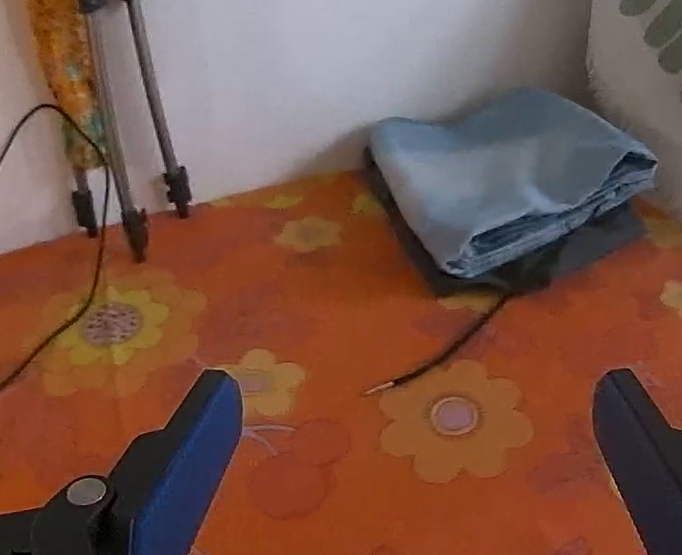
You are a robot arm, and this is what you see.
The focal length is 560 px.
Q: Camera-to-orange flowered bed cover at (x=336, y=533) range? Report lengths in inches. Answer in JSON.
A: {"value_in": 11.4}
Q: camera to the spot at (x=85, y=270) distance pls
Report lengths in inches. Answer in JSON.
A: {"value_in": 20.3}
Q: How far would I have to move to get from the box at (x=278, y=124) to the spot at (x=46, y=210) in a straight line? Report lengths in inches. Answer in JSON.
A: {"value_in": null}
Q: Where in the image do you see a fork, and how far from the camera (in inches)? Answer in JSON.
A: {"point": null, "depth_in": null}
Q: What distance separates the spot at (x=301, y=357) from the camera? Report lengths in inches. Answer in JSON.
A: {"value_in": 16.2}
